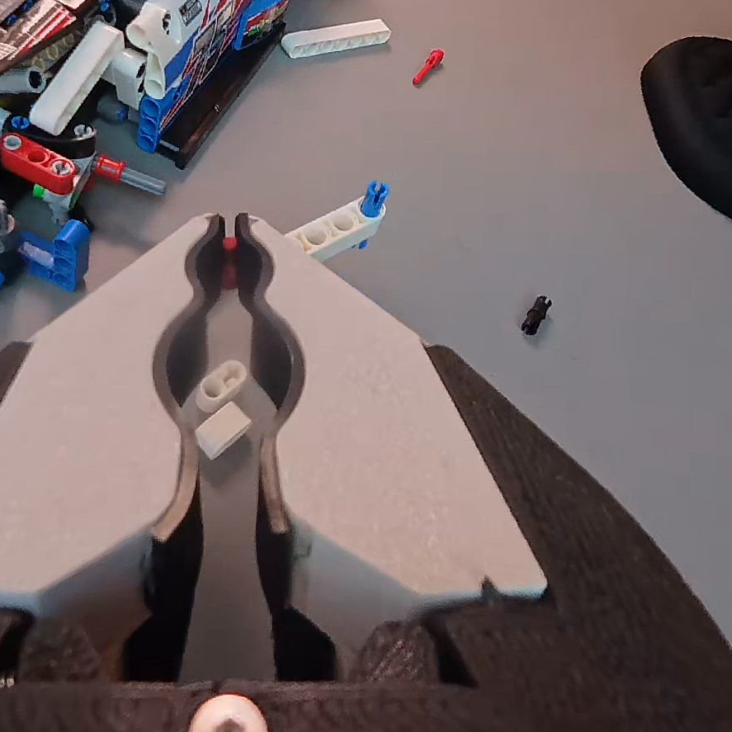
**Question:** Which one is farther, camera-wise: the surface at 128,650 or the surface at 335,335?
**Answer:** I think the surface at 128,650.

**Question:** Which one is farther, camera-wise: the surface at 318,502 or the surface at 516,249?
**Answer:** I think the surface at 516,249.

**Question:** How much distance separates the camera from the surface at 145,584?
**Answer:** 0.070 m.

**Question:** How much distance lies between the surface at 145,584 and the surface at 335,335, point to point?
**Answer:** Approximately 0.044 m.

**Question:** How far would I have to move to get from the surface at 516,249 to the surface at 128,650 in a straight line?
**Answer:** Looks like 0.188 m.

